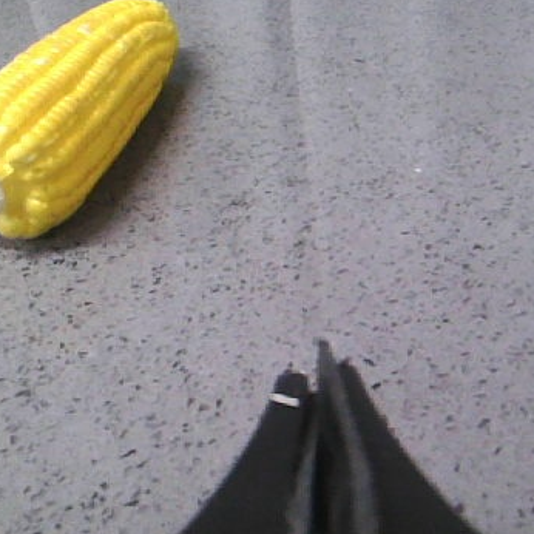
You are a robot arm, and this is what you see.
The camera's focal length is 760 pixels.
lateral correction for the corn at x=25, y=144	Left
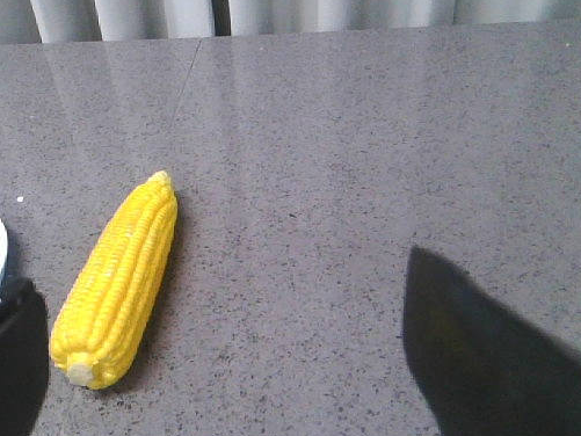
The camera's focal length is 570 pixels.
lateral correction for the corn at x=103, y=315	Left
